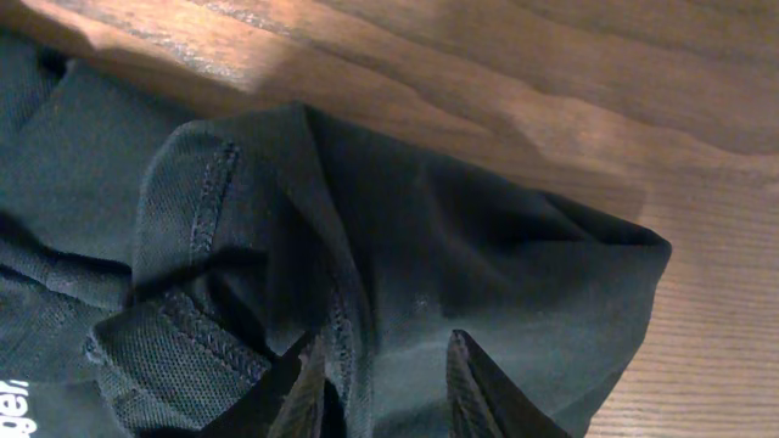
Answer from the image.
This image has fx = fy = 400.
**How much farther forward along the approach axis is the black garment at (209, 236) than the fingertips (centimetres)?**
2.9

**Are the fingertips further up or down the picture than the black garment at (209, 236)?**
down

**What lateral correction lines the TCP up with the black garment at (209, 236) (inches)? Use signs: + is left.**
+2.0

